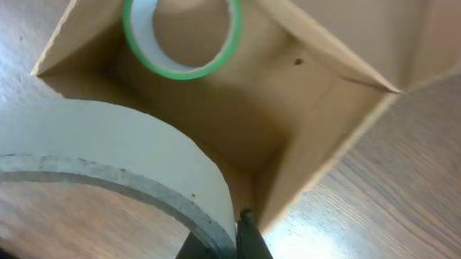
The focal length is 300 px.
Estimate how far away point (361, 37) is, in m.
0.179
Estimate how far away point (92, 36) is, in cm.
22.2
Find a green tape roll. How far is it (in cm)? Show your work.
Position in the image: (139, 17)
Edges: (123, 19), (242, 19)
Apparent size = 242 - 123 = 119 px
Physical size ~ 9.0 cm
Depth = focal length * physical size / apparent size = 300 * 9.0 / 119 = 22.7 cm
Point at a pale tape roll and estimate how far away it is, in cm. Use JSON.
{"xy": [93, 149], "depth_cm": 6.4}
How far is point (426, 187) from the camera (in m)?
0.294
